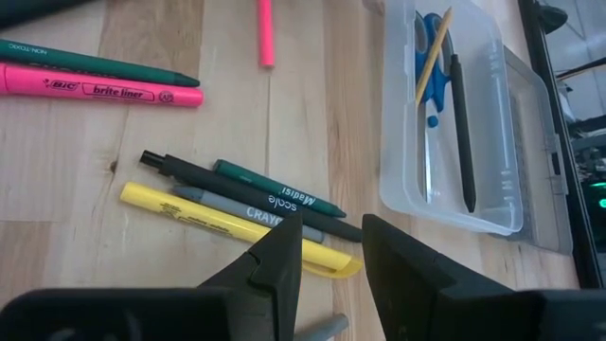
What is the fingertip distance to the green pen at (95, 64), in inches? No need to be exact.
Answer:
5 in
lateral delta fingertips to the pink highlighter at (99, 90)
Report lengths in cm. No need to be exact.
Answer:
left by 10 cm
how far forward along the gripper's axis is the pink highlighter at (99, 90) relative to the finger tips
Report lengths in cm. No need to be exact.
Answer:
4 cm
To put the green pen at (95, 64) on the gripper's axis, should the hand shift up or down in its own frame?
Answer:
up
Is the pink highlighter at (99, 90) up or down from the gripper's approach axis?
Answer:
up
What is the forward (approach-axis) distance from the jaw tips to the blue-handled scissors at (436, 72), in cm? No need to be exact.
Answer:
19 cm
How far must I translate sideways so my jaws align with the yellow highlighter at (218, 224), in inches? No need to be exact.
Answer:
left by 2 in
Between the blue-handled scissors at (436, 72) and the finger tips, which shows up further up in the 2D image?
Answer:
the blue-handled scissors at (436, 72)
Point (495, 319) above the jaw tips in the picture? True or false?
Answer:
false
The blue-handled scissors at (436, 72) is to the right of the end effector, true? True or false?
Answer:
true
